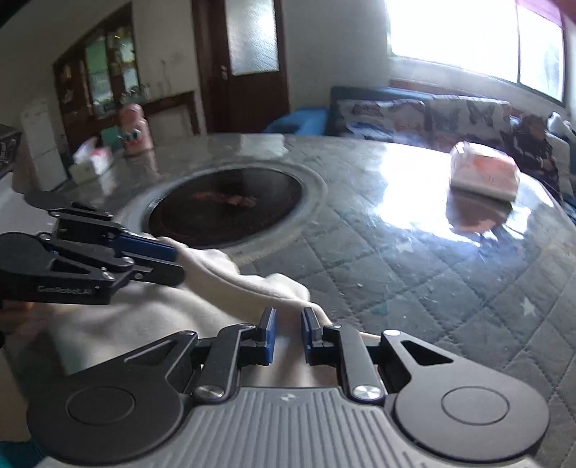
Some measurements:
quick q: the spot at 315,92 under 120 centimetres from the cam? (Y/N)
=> N.
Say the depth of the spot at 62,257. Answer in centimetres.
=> Approx. 12.0 centimetres.
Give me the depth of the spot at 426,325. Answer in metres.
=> Approx. 0.180 metres.
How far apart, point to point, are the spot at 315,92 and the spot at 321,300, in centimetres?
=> Approx. 202.6 centimetres.
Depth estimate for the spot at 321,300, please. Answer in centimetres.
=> Approx. 21.1 centimetres.
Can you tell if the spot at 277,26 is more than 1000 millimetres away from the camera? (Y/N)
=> Y.
